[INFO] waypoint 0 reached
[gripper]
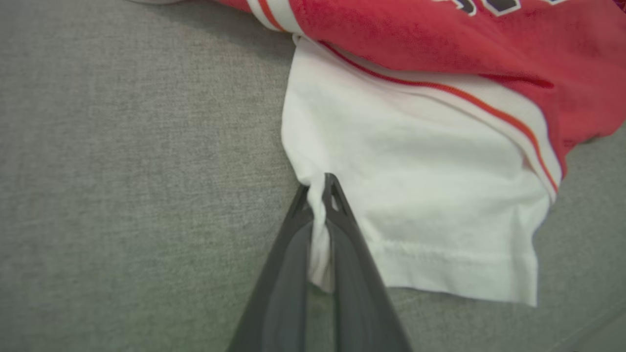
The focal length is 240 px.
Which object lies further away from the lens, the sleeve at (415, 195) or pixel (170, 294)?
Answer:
The sleeve at (415, 195)
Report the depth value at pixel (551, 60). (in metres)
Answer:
0.145m
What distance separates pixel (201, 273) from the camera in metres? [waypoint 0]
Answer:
0.080m
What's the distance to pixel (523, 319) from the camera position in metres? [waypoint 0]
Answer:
0.099m
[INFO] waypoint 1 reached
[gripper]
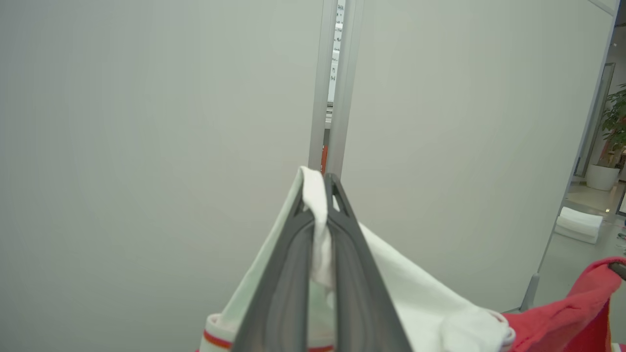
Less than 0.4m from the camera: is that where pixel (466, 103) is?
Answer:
Nope
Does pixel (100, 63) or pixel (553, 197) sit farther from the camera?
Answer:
Pixel (553, 197)
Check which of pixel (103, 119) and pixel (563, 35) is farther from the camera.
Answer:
Pixel (563, 35)
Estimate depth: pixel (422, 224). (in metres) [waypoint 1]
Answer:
0.666m
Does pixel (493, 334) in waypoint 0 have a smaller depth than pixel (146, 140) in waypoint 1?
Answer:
Yep
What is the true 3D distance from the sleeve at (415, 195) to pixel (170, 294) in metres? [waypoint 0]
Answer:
0.096m
